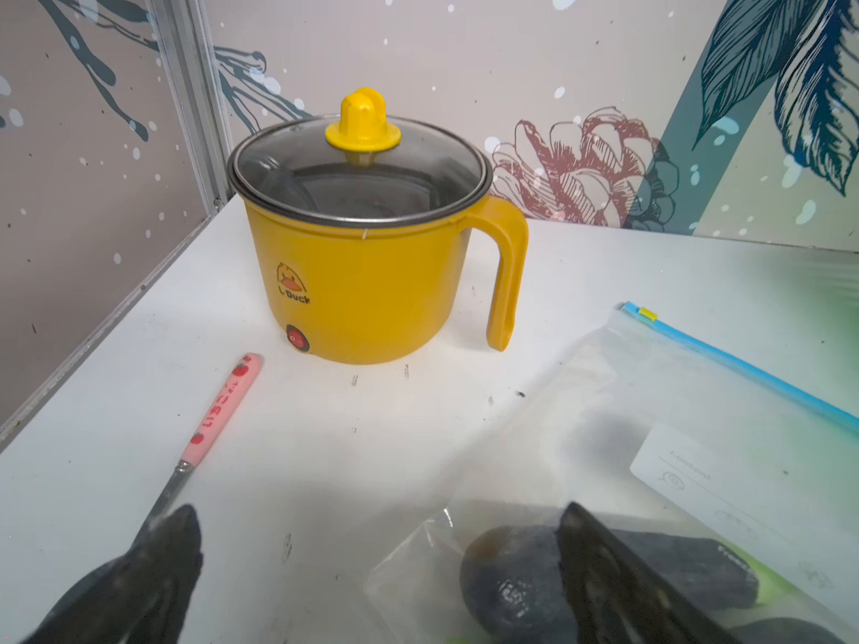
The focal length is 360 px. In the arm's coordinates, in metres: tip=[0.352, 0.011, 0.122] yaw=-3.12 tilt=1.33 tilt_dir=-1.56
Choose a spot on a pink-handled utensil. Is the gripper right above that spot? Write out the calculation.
Pink-handled utensil: pixel (226, 407)
Where the gripper would land: (366, 626)
Gap right in the image ≈ -0.094 m
Gap up in the image ≈ 0.102 m
Image right, in the arm's axes = (cos(yaw), sin(yaw)) = (cos(-3.12), sin(-3.12)) = (-1.000, -0.022)
Image up, in the arm's axes = (-sin(yaw), cos(yaw)) = (0.022, -1.000)
Move = gap right · image right + gap up · image up = -0.094 · (-1.000, -0.022) + 0.102 · (0.022, -1.000) = (0.096, -0.100) m
New position = tip + move = (0.352, 0.011) + (0.096, -0.100) = (0.448, -0.089) m
Distance to move = √(0.096² + (-0.100)²) = 0.139 m
Lined up (within 0.02 m)? 0.139 ≥ 0.02, so no
